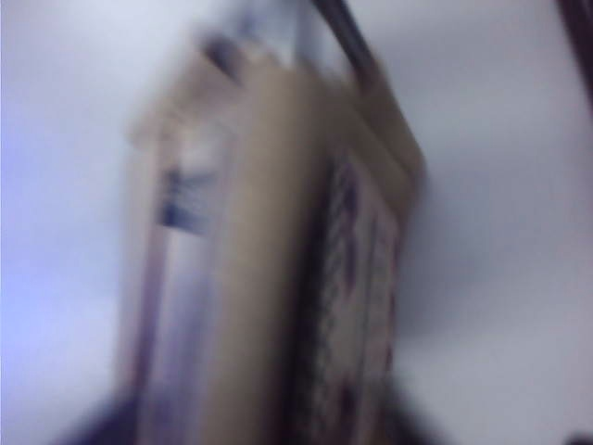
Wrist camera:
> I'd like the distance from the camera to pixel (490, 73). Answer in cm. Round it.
The camera is separated from pixel (490, 73) by 22 centimetres.
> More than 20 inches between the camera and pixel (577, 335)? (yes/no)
No.
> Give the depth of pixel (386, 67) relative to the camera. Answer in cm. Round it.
In this image, the depth of pixel (386, 67) is roughly 21 centimetres.
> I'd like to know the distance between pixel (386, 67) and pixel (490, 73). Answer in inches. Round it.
Between pixel (386, 67) and pixel (490, 73), the distance is 2 inches.
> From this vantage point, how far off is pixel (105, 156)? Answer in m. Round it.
In camera coordinates, pixel (105, 156) has a depth of 0.20 metres.
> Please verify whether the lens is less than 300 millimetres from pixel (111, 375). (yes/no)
Yes.
